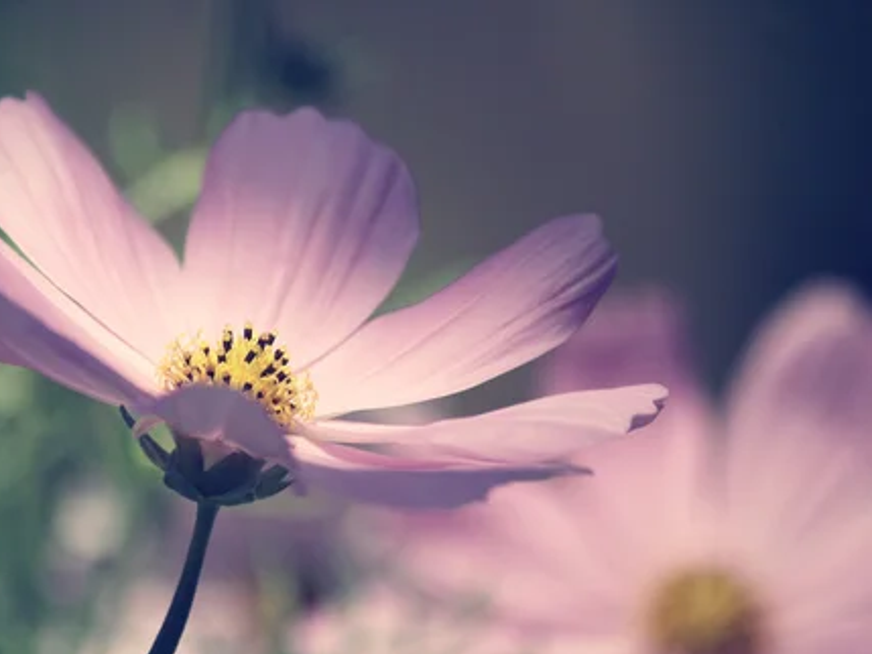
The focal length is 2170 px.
If you measured straight from the flower petal at pixel (517, 429) to the surface at (141, 319) with a ruler, what would you get?
Answer:
approx. 2.1 inches
If I'm looking through this camera, how far away is the surface at (141, 319)?
Answer:
approx. 8.3 inches
dist the surface at (423, 378) to the flower disc florets at pixel (242, 370)?
Answer:
approx. 0.9 inches
How far into the scene is the flower disc florets at pixel (242, 370), counting from the camera?
Answer:
approx. 8.4 inches
Range to the flower petal at pixel (517, 429)?
Answer:
approx. 6.6 inches
How far is the surface at (5, 163) from me, looking through this camera?
Answer:
approx. 7.5 inches
